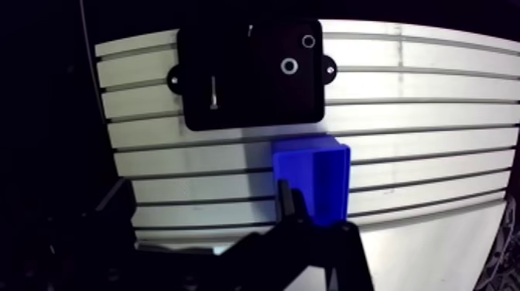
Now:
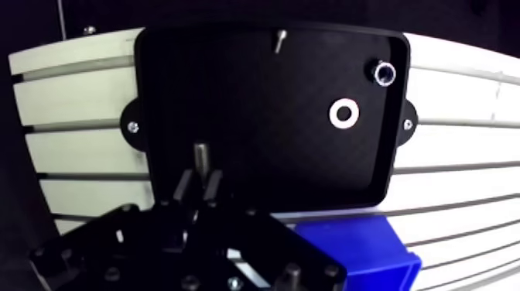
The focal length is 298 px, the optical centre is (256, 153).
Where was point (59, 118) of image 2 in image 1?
[126, 81]
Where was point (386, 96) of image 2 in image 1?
[313, 54]
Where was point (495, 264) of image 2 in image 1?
[451, 193]
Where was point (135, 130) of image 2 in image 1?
[175, 81]
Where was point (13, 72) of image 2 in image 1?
[97, 55]
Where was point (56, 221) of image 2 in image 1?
[114, 155]
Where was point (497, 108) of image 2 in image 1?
[401, 59]
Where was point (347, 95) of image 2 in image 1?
[290, 55]
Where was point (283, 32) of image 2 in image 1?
[251, 25]
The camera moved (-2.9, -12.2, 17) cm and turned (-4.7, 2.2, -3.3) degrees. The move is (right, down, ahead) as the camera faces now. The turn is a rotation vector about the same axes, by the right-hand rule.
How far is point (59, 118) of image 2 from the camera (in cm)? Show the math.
Same point in image 1: (126, 81)
Lens distortion: too large to triangulate
Depth ≈ 21.6 cm
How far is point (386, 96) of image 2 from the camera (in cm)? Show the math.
Same point in image 1: (313, 54)
Lens distortion: too large to triangulate
Depth ≈ 21.8 cm
